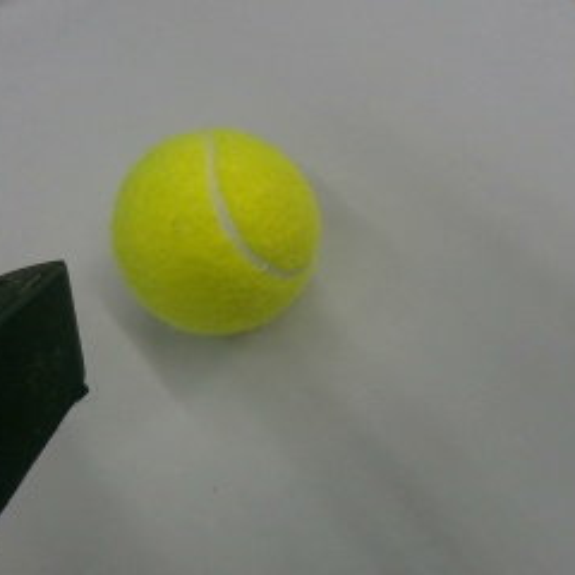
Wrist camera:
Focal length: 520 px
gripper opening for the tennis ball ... 6.3 centimeters
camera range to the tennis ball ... 14.3 centimeters
